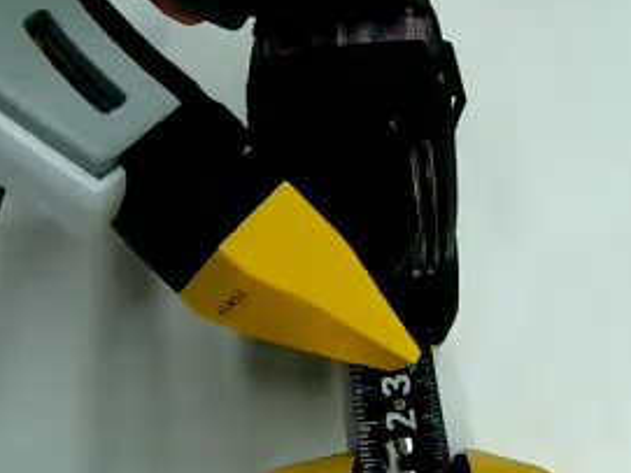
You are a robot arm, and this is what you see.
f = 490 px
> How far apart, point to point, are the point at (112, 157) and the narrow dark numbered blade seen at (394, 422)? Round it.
From the point at (112, 157) to the narrow dark numbered blade seen at (394, 422) it is 0.09 metres.
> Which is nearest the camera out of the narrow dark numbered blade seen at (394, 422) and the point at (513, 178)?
Out of the narrow dark numbered blade seen at (394, 422) and the point at (513, 178), closest to the camera is the narrow dark numbered blade seen at (394, 422).
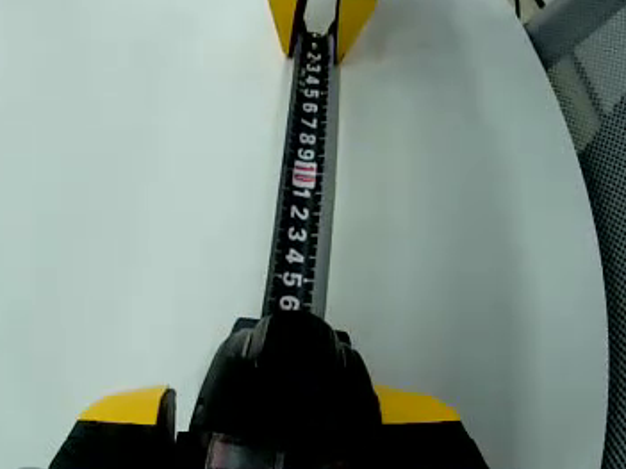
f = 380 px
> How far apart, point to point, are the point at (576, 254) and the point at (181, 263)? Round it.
From the point at (576, 254) to the point at (181, 263) it is 0.23 metres.
